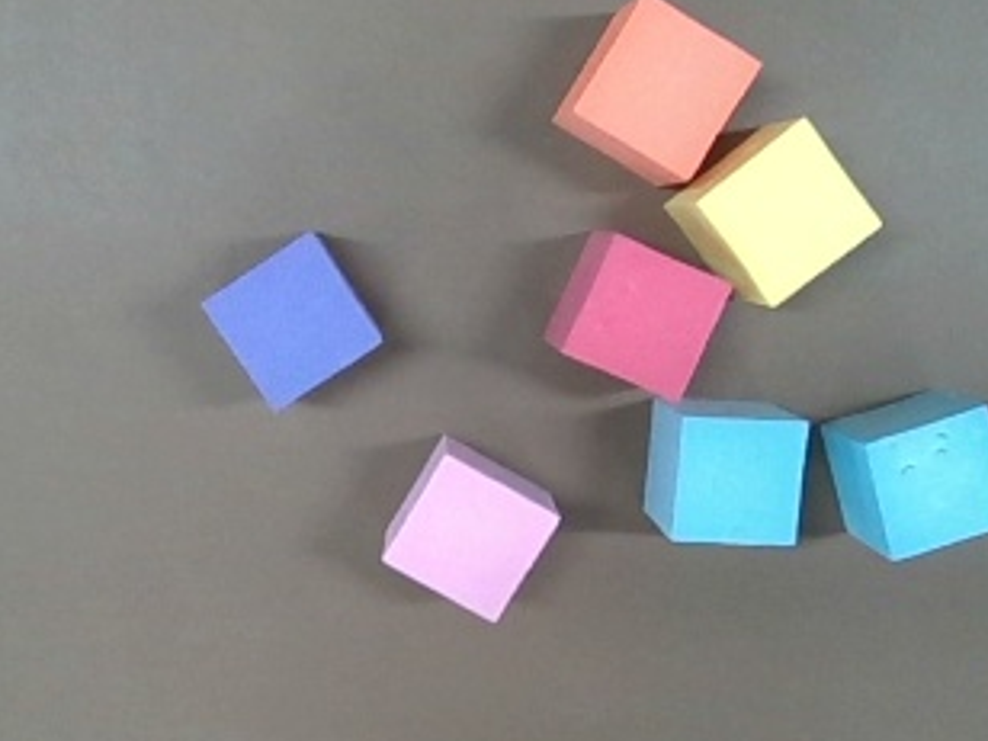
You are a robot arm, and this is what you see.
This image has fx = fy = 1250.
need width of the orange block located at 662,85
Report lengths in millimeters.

66 millimeters

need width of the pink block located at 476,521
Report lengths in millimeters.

66 millimeters

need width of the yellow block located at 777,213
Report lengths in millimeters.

72 millimeters

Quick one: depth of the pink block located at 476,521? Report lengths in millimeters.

585 millimeters

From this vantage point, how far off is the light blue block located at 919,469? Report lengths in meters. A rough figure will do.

0.58 meters

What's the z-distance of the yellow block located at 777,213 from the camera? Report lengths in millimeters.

556 millimeters

